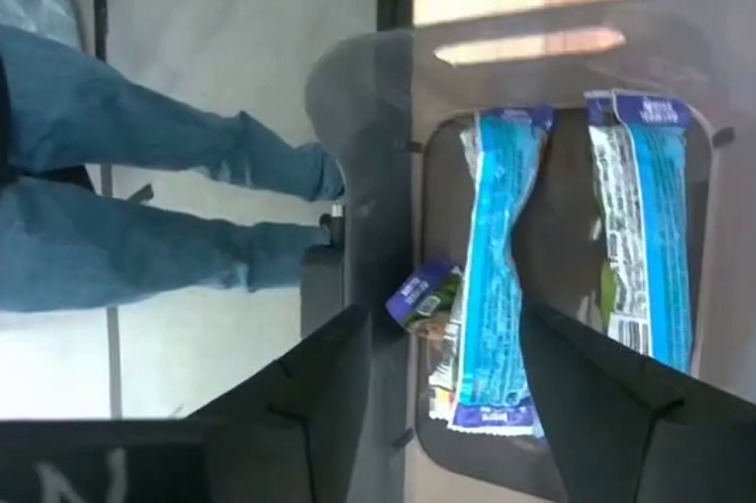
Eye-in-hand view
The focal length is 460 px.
**Camera stays still; the blue bar located at (499, 235) moves. Right or left to be horizontally centred?
(A) right
(B) left**
B

**Is the straight-line separation between the grey bin located at (753, 206) and the gripper's fingertips at most 0.09 m?
(A) No
(B) Yes**
A

